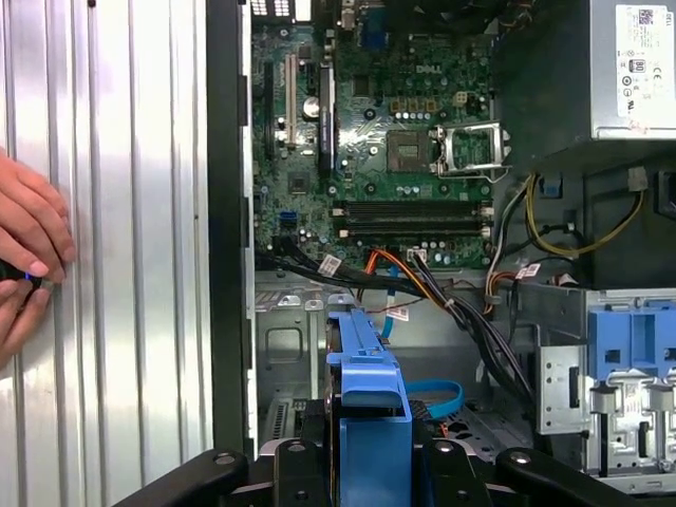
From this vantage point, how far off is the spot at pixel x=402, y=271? The camera is separated from the spot at pixel x=402, y=271 by 15.1 inches.
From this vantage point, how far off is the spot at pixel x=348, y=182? The camera is separated from the spot at pixel x=348, y=182 by 16.4 inches.
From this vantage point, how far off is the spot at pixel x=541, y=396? The camera is separated from the spot at pixel x=541, y=396 by 11.2 inches.
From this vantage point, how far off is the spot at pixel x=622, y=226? The camera is separated from the spot at pixel x=622, y=226 by 14.6 inches.
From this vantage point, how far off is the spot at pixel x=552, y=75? The camera is separated from the spot at pixel x=552, y=75 by 13.1 inches.
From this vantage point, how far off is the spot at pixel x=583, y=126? The camera is separated from the spot at pixel x=583, y=126 by 11.7 inches.
